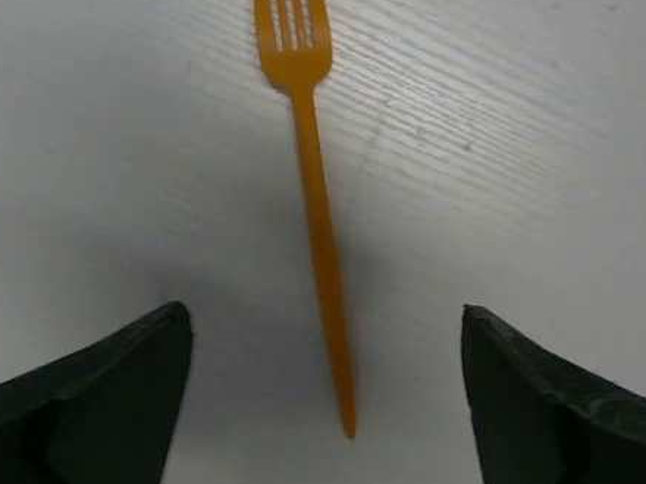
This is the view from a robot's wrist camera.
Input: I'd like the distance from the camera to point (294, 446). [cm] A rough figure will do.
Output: 22
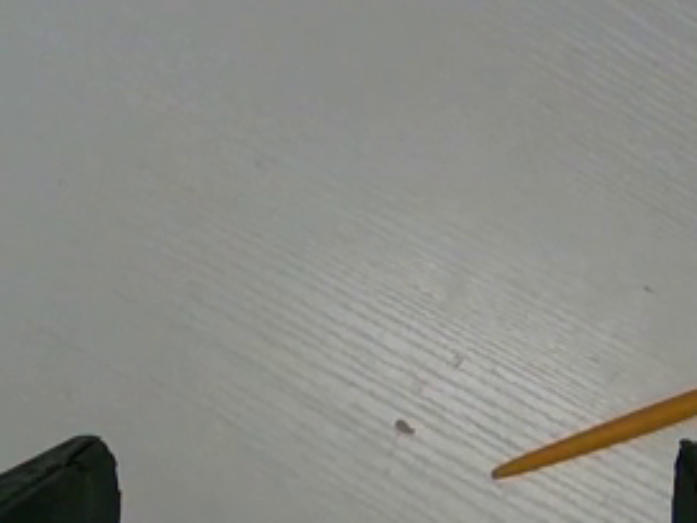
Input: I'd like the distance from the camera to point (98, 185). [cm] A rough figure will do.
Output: 36
